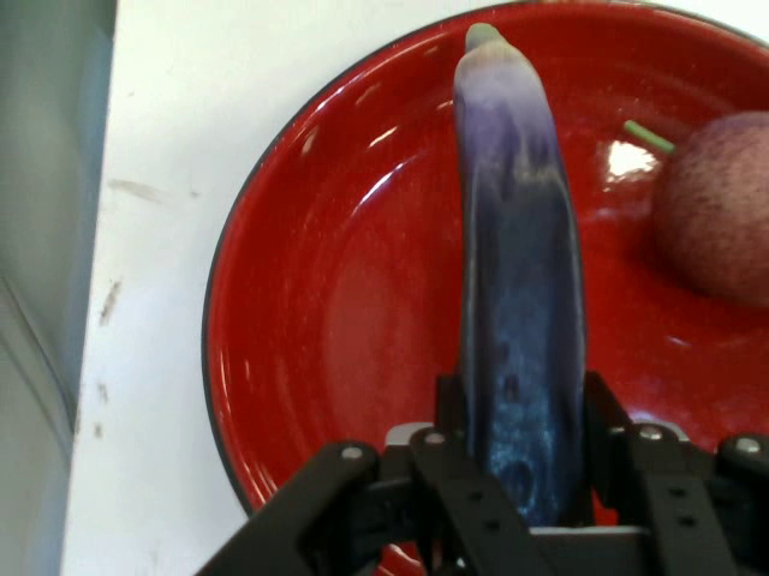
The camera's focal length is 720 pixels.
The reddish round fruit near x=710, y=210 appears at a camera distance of 9 inches.
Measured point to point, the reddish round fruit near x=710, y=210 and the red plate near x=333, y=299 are 5 inches apart.
